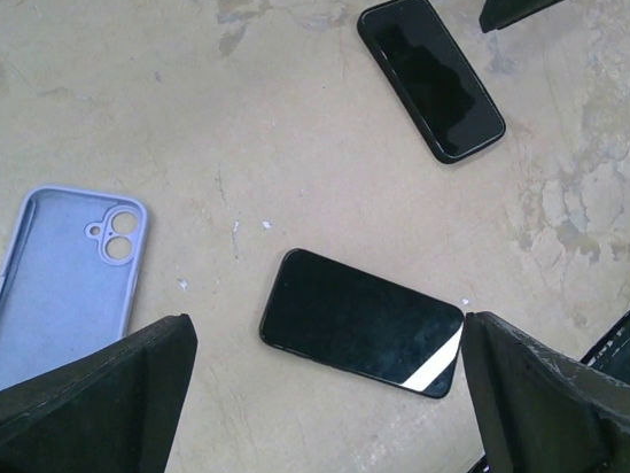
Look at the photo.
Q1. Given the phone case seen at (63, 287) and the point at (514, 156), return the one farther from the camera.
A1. The point at (514, 156) is more distant.

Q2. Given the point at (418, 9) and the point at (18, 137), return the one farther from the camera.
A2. The point at (418, 9) is more distant.

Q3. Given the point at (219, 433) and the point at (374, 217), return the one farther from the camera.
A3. The point at (374, 217) is more distant.

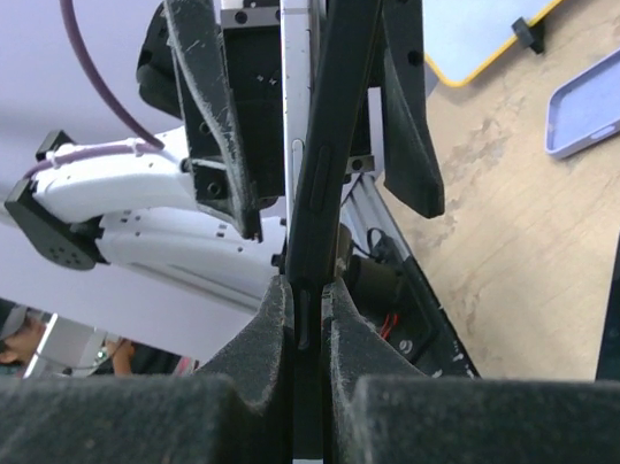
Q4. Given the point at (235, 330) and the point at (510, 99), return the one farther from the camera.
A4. The point at (235, 330) is more distant.

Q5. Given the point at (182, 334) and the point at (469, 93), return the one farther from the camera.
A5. The point at (182, 334) is more distant.

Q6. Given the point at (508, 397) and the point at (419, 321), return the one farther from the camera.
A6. The point at (419, 321) is more distant.

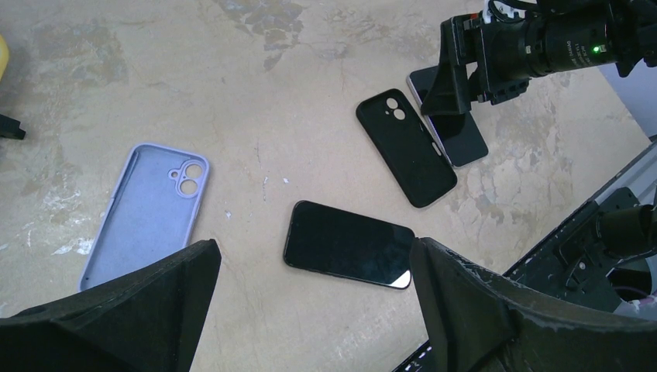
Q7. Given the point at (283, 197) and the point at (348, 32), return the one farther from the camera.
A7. The point at (348, 32) is more distant.

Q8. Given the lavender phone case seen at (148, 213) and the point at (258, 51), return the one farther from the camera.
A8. The point at (258, 51) is more distant.

